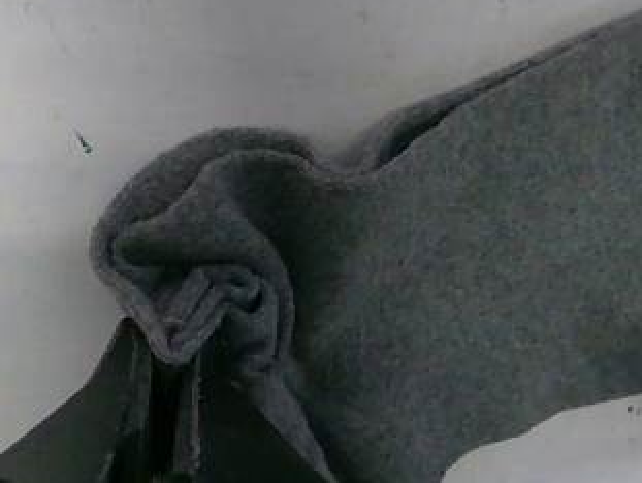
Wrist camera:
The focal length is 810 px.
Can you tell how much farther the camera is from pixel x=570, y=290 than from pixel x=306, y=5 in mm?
41
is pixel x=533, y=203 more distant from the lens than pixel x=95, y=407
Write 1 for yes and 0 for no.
1
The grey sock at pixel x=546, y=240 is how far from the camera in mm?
181
